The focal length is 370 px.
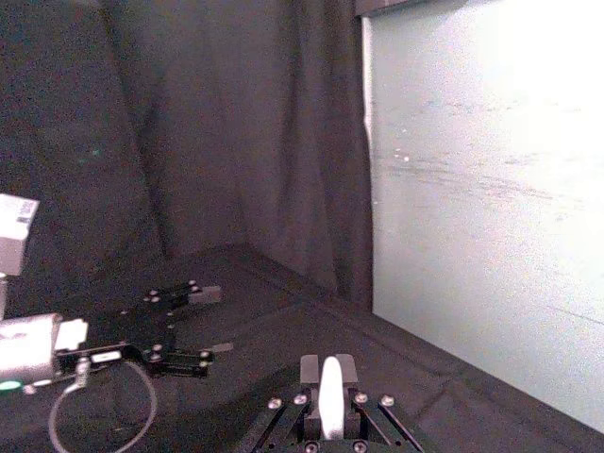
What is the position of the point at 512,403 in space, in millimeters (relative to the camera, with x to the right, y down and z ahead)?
(219, 183, 381)

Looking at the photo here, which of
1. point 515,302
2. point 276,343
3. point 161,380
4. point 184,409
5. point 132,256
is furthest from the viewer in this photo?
point 132,256

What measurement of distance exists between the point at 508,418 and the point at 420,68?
62.1 centimetres

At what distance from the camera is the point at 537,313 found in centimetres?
66.8

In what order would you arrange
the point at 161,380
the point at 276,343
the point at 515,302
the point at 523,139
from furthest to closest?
the point at 515,302
the point at 523,139
the point at 276,343
the point at 161,380

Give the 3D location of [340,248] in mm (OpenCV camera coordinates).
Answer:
(96, 54, 924)

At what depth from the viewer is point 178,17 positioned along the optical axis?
2.267 ft

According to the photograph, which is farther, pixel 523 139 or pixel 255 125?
pixel 255 125

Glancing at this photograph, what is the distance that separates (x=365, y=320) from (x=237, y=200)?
0.442m

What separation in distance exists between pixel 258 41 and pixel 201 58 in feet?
0.395

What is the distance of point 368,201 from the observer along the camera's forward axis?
876mm

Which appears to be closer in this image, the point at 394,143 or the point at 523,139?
the point at 523,139

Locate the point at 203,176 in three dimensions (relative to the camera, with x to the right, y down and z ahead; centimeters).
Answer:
(-21.4, -11.1, 81.0)

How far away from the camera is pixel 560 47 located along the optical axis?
54.5 cm

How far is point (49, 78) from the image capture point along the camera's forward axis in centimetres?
62.2

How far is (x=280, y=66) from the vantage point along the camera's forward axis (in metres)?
0.784

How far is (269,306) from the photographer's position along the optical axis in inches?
23.99

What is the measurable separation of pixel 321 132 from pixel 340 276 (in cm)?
36.1

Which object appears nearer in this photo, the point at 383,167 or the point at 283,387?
the point at 283,387

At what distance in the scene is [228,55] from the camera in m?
0.745

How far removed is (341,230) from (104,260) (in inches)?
20.63

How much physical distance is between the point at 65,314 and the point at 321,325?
44.4 centimetres

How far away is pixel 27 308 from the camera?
674mm
